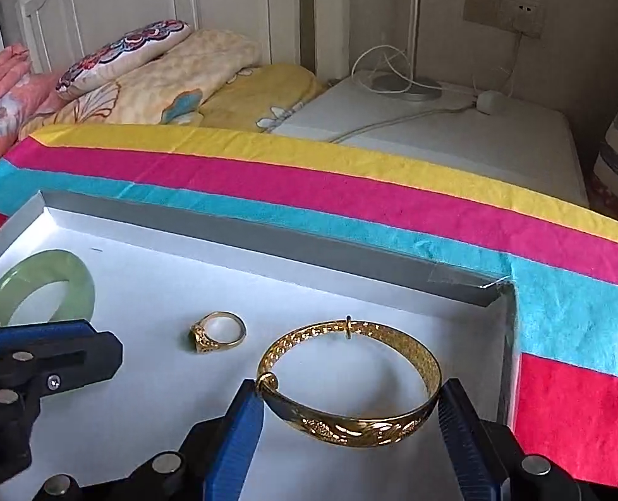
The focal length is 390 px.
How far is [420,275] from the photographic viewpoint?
0.15 meters

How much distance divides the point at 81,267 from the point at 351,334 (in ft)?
0.46

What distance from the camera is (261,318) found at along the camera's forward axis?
6.64 inches

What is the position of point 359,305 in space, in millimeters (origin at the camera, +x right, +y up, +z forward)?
(22, -24, 168)

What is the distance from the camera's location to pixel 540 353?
0.478 feet

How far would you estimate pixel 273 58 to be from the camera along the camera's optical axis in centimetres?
93.3

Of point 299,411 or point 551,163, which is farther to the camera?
point 551,163

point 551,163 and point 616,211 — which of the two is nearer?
point 616,211

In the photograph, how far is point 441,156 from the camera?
545 mm

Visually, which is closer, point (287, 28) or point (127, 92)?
point (127, 92)

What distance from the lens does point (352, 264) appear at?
0.16m

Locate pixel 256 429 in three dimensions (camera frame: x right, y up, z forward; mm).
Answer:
(-16, -52, 106)

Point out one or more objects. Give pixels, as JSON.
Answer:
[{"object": "gold bangle", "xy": [351, 385]}]

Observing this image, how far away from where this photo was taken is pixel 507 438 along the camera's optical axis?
0.256 feet

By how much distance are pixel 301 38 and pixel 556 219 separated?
2.797ft

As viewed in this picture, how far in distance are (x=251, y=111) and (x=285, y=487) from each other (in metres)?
0.72

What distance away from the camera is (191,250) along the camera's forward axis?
7.72 inches

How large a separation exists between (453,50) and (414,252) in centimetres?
77.0
